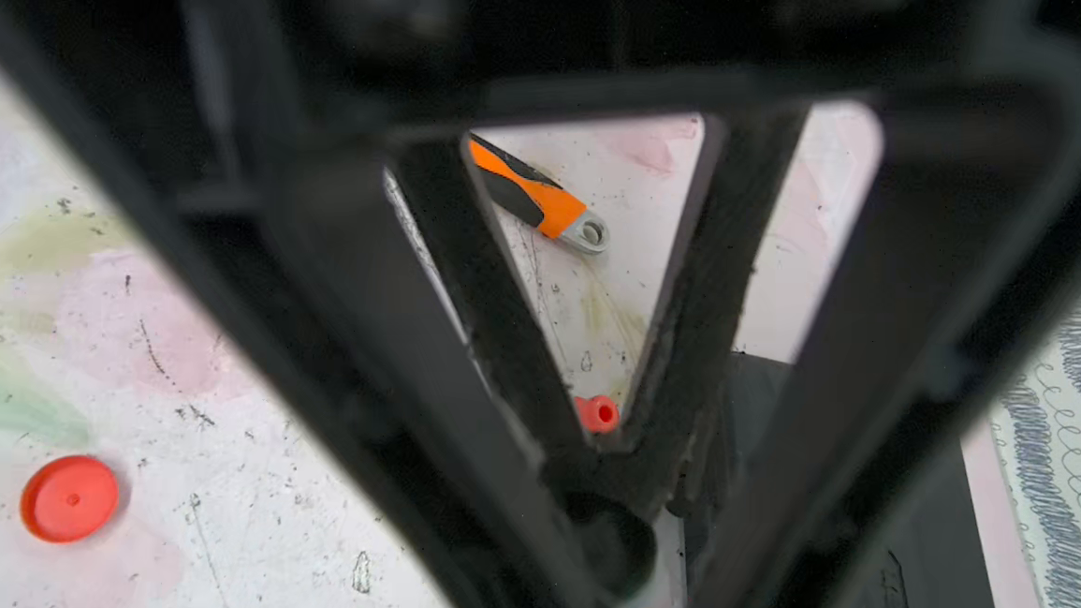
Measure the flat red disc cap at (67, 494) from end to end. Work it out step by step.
Actual span ≈ 2.8 cm
Edges: (51, 462), (89, 537)
Span in the image = √((89 − 51)² + (537 − 462)²) = 84 px
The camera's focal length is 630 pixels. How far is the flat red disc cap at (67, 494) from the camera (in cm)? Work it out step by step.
Depth = focal length × actual span / span in the image = 630 × 2.8 / 84 = 21.0 cm
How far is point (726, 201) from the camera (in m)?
0.086
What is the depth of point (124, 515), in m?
0.224
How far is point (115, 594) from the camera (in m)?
0.215
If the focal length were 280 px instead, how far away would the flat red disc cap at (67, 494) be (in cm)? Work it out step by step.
Depth = focal length × actual span / span in the image = 280 × 2.8 / 84 = 9.3 cm
